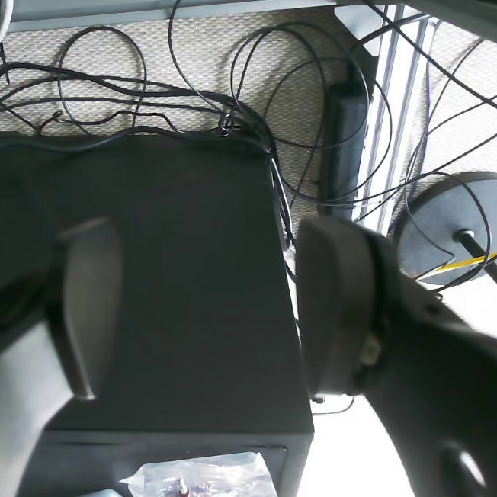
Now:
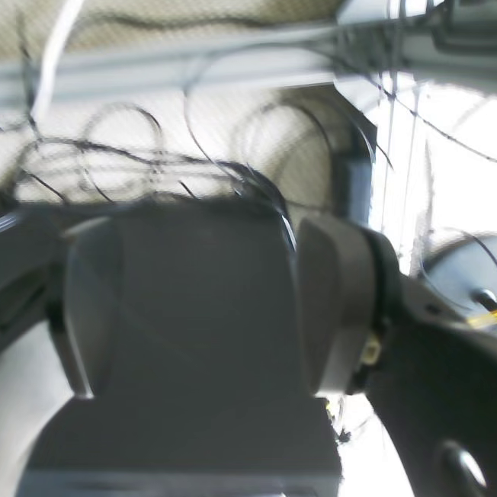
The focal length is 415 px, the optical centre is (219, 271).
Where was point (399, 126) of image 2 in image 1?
[399, 60]
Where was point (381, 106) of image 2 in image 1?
[382, 36]
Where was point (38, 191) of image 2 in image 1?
[9, 122]
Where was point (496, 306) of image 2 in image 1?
[476, 249]
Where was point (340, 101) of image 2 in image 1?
[338, 27]
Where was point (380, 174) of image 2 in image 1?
[375, 113]
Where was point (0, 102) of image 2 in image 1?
out of view
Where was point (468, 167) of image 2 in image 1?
[466, 106]
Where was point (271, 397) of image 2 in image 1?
[251, 364]
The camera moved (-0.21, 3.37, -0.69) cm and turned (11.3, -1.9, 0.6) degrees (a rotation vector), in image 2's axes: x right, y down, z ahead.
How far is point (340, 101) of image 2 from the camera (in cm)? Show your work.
Same point in image 1: (338, 27)
Lens distortion: small
With the camera's turn undone = (338, 27) rotated by (-11.3, 1.9, -0.6) degrees = (340, 124)
Disparity in y = 124 - 101 = 23 px
Pixels from centre = 124 - 271 = -147 px
Depth = (focal length * move down - pixels from centre * move ahead) / disparity = (415 * 3.37 - (-147) * (-0.69)) / 23 = (1398.55 - 101.43) / 23 = 1297.12 / 23 = 56.4 cm
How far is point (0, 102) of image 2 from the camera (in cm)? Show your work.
Same point in image 1: out of view, so can't triangulate
Estimated depth ~ 55.6 cm
